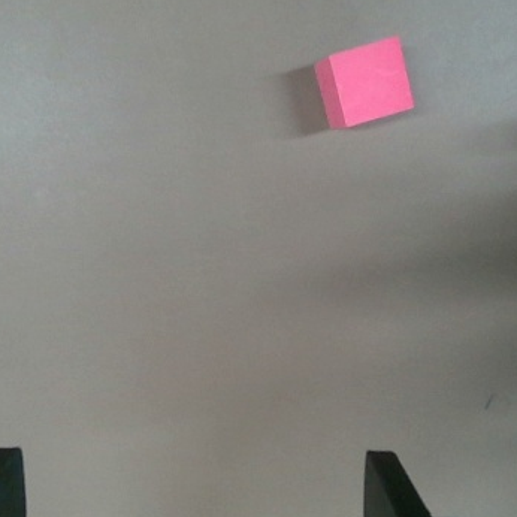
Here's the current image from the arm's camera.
**Is the pink-red cube seen at <365, 84> within a radius of 70 centimeters around the gripper fingertips? Write 1 for yes and 0 for no.**
1

